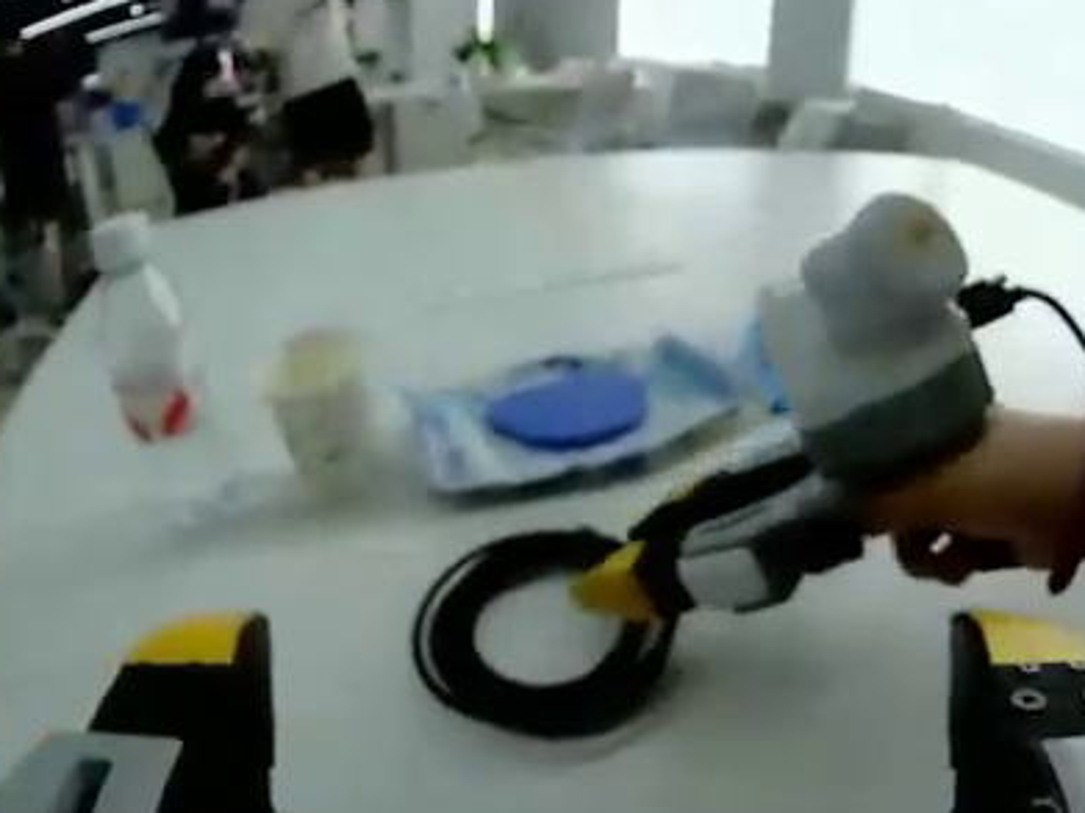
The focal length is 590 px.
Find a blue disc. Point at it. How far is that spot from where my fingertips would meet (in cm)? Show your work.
Where the fingertips would meet: pixel (595, 599), depth ≈ 12.4 cm
Blue disc: pixel (586, 406), depth ≈ 37.9 cm
Ahead = object depth - fingertip depth = 37.9 - 12.4 = 25.5 cm
Right of the fingertips ≈ -1.0 cm
Down from the fingertips ≈ -2.8 cm
Straight-line distance = √(ahead² + right² + down²) = √(25.5² + (-1.0)² + (-2.8)²) = 25.7 cm
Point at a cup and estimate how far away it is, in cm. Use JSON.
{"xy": [314, 392], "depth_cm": 26.7}
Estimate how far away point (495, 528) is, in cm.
30.1
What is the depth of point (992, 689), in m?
0.071
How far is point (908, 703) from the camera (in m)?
0.207
